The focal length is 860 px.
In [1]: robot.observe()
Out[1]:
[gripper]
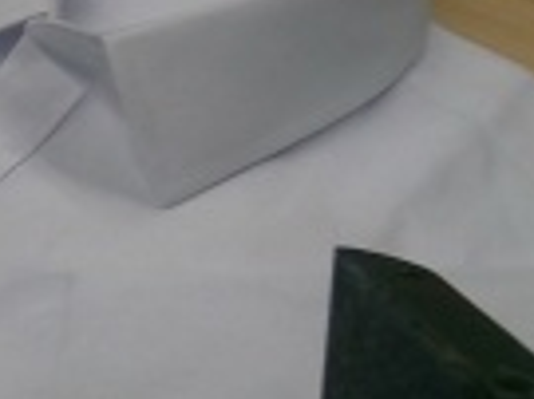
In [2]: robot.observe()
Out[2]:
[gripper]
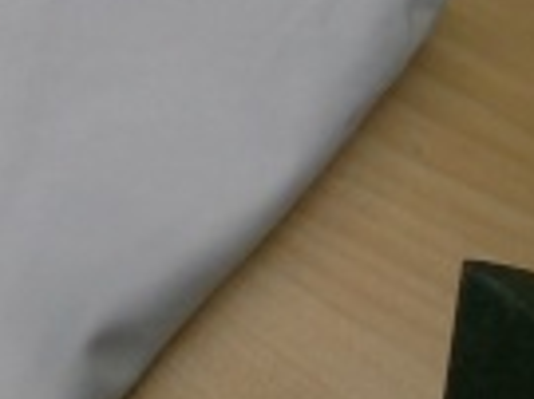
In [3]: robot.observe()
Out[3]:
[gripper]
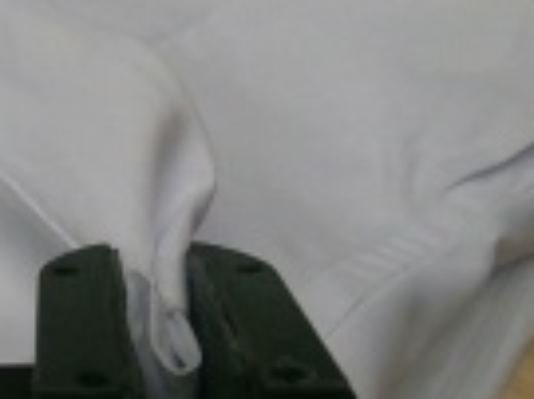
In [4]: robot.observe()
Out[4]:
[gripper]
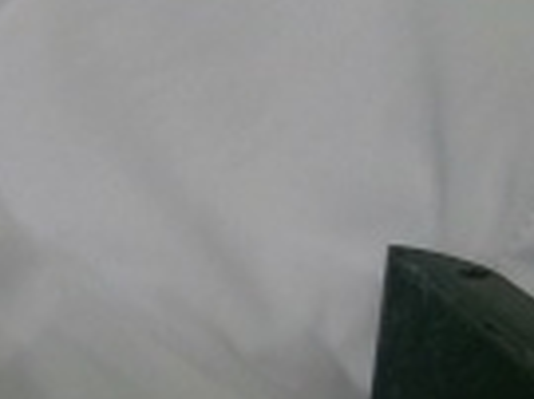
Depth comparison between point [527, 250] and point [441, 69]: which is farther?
point [441, 69]
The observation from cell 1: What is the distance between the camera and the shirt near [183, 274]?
22.4 cm
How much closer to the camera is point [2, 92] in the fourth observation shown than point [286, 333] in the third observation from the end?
3.6 cm
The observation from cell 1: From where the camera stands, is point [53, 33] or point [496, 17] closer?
point [53, 33]
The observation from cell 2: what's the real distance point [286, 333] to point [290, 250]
2.0 cm
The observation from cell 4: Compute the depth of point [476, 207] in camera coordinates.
12.7 cm
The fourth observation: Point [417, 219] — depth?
12.1 cm
